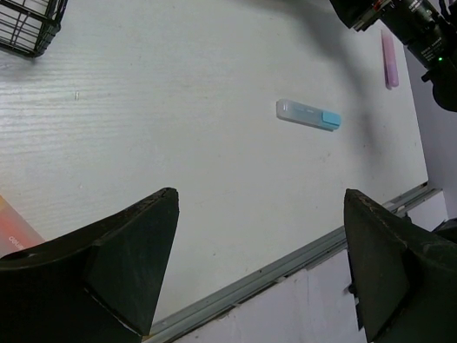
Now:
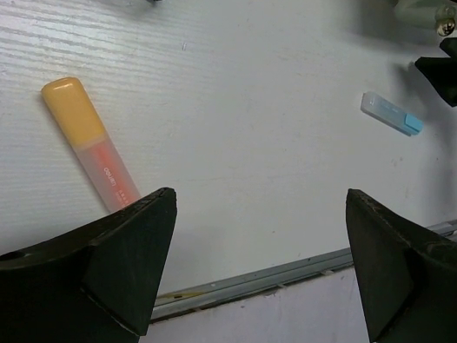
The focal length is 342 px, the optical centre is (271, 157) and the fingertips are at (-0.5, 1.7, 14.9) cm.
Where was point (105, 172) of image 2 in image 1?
[11, 241]
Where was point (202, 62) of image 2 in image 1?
[100, 108]
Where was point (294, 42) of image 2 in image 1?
[194, 68]
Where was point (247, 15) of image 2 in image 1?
[137, 52]
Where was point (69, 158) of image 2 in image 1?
out of view
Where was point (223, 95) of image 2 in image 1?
[130, 134]
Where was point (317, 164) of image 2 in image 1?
[245, 178]
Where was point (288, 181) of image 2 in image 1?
[219, 202]
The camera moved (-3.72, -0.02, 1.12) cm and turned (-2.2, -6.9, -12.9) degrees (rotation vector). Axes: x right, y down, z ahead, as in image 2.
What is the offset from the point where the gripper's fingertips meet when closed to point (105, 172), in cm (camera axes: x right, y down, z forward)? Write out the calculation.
In image 1: (11, 241)
Lens distortion: small
Corrected for the turn = (11, 241) rotated by (2.2, 6.9, 12.9) degrees = (62, 171)
Shift in x = 62 − 105 = -43 px
Pixels from centre = 62 − 271 = -209 px
Depth = (focal length × move right − pixels from centre × move ahead) ÷ shift = (342 × (-3.72) − (-209) × 1.12) ÷ (-43) = (-1272.24 − (-234.08)) ÷ (-43) = -1038.16 ÷ (-43) = 24.1 cm
Right of the camera = (x − centre x) × depth ÷ focal length = (105 − 271) × 24.1 ÷ 342 = -11.7 cm
Down from the camera = (y − centre y) × depth ÷ focal length = (172 − 157) × 24.1 ÷ 342 = 1.1 cm
Offset = (right, down, depth) − fingertips = (-11.7, 1.1, 24.1) − (-0.5, 1.7, 14.9) = (-11.2, -0.6, 9.2) cm
Between the fingers? no
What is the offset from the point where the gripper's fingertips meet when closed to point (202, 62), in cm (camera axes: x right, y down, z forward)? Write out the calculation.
In image 1: (100, 108)
Lens distortion: small
Corrected for the turn = (100, 108) rotated by (2.2, 6.9, 12.9) degrees = (163, 66)
Shift in x = 163 − 202 = -39 px
Pixels from centre = 163 − 271 = -108 px
Depth = (focal length × move right − pixels from centre × move ahead) ÷ shift = (342 × (-3.72) − (-108) × 1.12) ÷ (-39) = (-1272.24 − (-120.96)) ÷ (-39) = -1151.28 ÷ (-39) = 29.5 cm
Right of the camera = (x − centre x) × depth ÷ focal length = (202 − 271) × 29.5 ÷ 342 = -6.0 cm
Down from the camera = (y − centre y) × depth ÷ focal length = (62 − 157) × 29.5 ÷ 342 = -8.2 cm
Offset = (right, down, depth) − fingertips = (-6.0, -8.2, 29.5) − (-0.5, 1.7, 14.9) = (-5.5, -9.9, 14.6) cm
Between the fingers? no
